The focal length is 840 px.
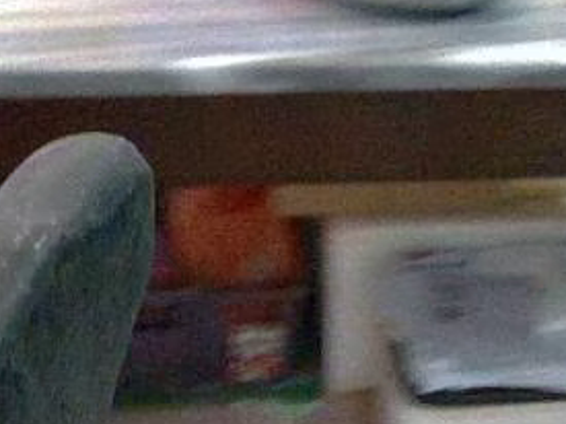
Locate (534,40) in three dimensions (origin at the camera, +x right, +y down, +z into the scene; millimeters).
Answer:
(148, -101, 471)

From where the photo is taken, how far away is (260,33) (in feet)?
1.56

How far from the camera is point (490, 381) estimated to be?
2.933 feet

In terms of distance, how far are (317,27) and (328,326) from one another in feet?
2.20

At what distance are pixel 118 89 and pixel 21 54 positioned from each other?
62mm

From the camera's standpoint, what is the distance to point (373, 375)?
3.694 feet

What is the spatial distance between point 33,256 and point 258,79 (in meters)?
0.37

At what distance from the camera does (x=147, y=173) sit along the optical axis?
101mm

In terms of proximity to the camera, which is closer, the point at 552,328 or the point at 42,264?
the point at 42,264

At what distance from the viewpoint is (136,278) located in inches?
3.87

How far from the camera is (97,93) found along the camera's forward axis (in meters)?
0.44

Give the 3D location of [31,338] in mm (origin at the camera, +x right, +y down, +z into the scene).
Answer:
(-20, 10, 70)

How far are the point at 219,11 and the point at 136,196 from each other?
1.395ft

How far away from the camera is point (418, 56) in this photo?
450 mm

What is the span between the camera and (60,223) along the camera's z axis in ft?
0.26

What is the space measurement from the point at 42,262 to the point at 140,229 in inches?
0.99

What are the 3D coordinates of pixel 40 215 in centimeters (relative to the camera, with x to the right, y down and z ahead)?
(-2.2, 0.0, 7.9)

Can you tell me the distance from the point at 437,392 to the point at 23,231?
2.862ft

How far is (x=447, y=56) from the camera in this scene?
1.476 feet
